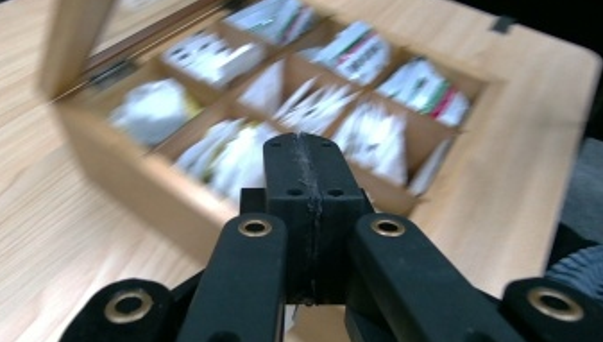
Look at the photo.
(1) What distance separates the box at pixel (133,178) from the camera (centimeters)? Format: JSON
Solution: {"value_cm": 22.3}
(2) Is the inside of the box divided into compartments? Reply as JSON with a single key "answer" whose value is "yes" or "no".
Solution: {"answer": "yes"}
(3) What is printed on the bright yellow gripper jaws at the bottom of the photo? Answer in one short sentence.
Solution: The gripper jaws are black, not bright yellow.
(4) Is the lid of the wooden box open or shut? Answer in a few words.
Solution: Open
